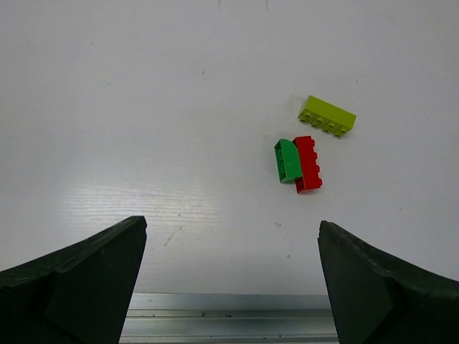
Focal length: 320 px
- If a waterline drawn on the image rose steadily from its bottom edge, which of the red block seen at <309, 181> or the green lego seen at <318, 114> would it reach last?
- The green lego.
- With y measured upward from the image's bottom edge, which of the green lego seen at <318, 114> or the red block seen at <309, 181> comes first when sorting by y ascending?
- The red block.
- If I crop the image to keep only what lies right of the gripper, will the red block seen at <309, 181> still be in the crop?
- Yes.
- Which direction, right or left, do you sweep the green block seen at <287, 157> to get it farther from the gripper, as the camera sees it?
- Right.
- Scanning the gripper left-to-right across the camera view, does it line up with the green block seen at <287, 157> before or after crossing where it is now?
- After.
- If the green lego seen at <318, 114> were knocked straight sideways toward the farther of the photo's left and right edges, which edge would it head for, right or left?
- Left.
